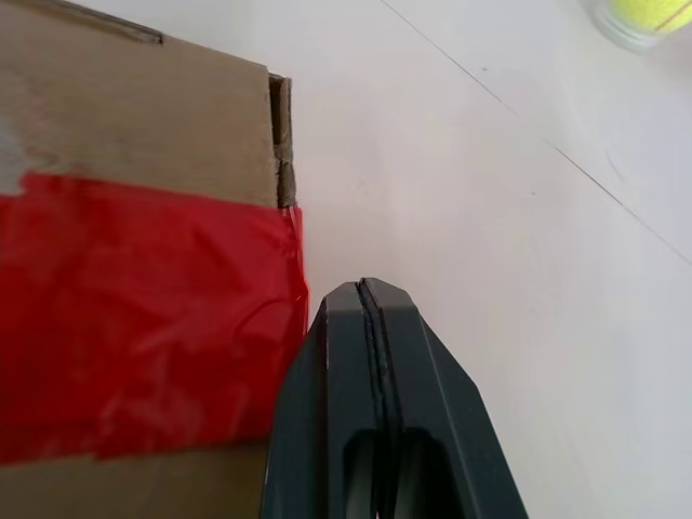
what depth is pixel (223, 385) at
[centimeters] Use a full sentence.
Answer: From the lens, pixel (223, 385) is about 8.4 cm away.
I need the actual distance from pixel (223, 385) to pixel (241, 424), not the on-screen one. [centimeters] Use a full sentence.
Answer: A straight line from pixel (223, 385) to pixel (241, 424) would be 0.8 cm long.
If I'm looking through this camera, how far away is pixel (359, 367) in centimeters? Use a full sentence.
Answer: In camera coordinates, pixel (359, 367) has a depth of 6.4 cm.
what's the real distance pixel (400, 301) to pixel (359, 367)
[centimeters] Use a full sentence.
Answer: The segment joining pixel (400, 301) and pixel (359, 367) has a length of 1.7 cm.
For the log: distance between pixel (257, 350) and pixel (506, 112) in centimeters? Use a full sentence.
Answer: A string stretched from pixel (257, 350) to pixel (506, 112) would measure 20.7 cm.
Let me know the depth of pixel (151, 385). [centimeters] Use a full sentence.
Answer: The image puts pixel (151, 385) at a depth of 8.0 cm.
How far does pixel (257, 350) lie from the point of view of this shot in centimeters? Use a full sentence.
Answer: The camera depth at pixel (257, 350) is 8.8 cm.
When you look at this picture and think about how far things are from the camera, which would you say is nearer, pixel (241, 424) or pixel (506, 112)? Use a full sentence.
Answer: Between pixel (241, 424) and pixel (506, 112), the one more in the foreground is pixel (241, 424).
